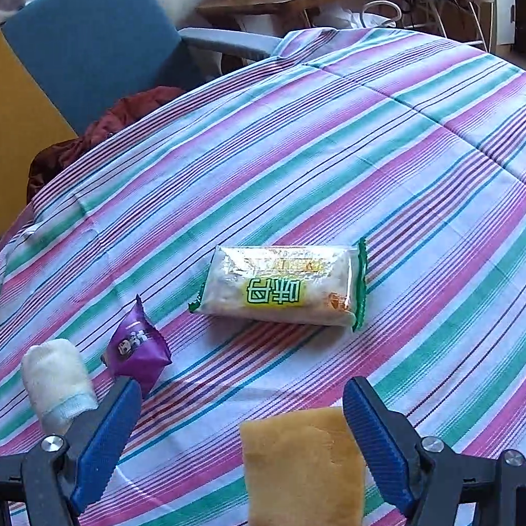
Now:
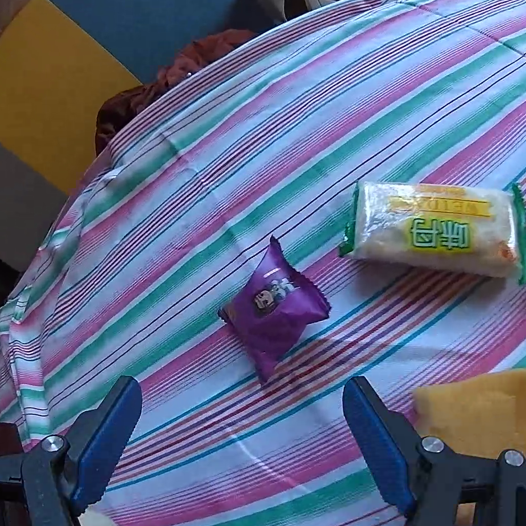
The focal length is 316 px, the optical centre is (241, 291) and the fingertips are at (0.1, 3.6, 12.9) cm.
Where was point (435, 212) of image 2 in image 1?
[273, 271]
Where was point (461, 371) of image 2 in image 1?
[295, 410]
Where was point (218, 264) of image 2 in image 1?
[105, 316]
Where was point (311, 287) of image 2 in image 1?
[160, 338]
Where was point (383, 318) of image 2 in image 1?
[227, 364]
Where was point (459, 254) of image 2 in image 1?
[290, 307]
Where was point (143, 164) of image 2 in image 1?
[57, 223]
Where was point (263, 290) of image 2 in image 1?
[124, 339]
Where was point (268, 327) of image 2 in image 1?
[130, 370]
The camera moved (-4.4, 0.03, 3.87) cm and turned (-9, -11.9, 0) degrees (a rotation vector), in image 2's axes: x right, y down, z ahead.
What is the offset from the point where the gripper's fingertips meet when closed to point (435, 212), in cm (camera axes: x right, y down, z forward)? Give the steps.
In image 1: (273, 271)
Lens distortion: too large to triangulate
Estimated depth: about 13.8 cm
Right of the camera: about 10.1 cm
Down from the camera: about -4.1 cm
From the fingertips = (right, down, depth) - fingertips = (10.1, -4.1, 13.8) - (0.1, 3.6, 12.9) = (10.0, -7.7, 0.9) cm
Is that point where the fingertips would close? no
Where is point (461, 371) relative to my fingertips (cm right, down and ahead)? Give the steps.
In image 1: (295, 410)
Lens distortion: too large to triangulate
Estimated depth: about 12.5 cm
Right of the camera: about 10.9 cm
Down from the camera: about 4.0 cm
From the fingertips = (right, down, depth) - fingertips = (10.9, 4.0, 12.5) - (0.1, 3.6, 12.9) = (10.8, 0.4, -0.4) cm
Is that point where the fingertips would close? no
